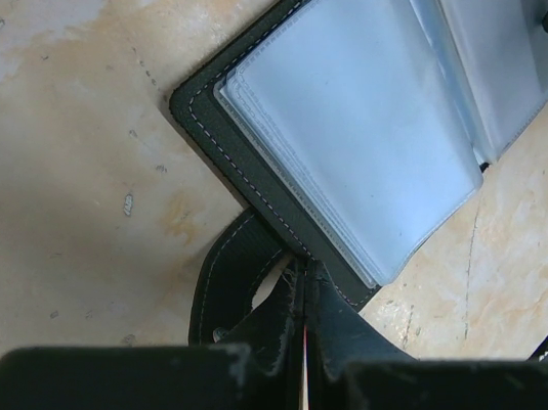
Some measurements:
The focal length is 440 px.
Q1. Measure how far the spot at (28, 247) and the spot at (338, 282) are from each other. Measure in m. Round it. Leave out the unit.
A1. 0.09

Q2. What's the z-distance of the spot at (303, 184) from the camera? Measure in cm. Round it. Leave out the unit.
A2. 13

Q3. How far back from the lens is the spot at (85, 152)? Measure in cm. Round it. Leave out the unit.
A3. 11

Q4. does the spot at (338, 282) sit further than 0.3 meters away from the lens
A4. nope

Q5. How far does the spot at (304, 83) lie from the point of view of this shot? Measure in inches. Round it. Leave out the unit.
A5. 5

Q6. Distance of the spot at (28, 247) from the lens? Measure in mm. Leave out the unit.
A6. 114

